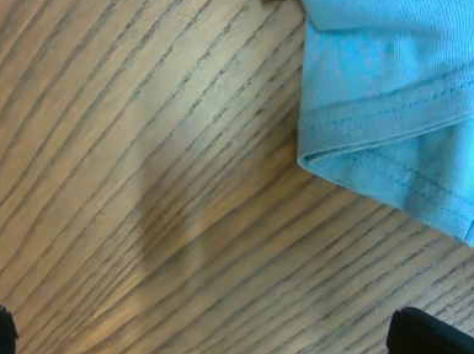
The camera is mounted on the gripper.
> Report the sky-blue shirt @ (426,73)'s offset above or below the gripper's aim line in the gripper's frame.
A: down: 4.9 centimeters
B: up: 4.9 centimeters
B
> The sky-blue shirt is on the left or the right of the end effector?
A: left
B: right
B
> Along the approach direction, how far must the gripper still advance to reach the sky-blue shirt?
A: 6.4 centimeters
B: 21.4 centimeters
C: 11.7 centimeters
D: 39.2 centimeters
A
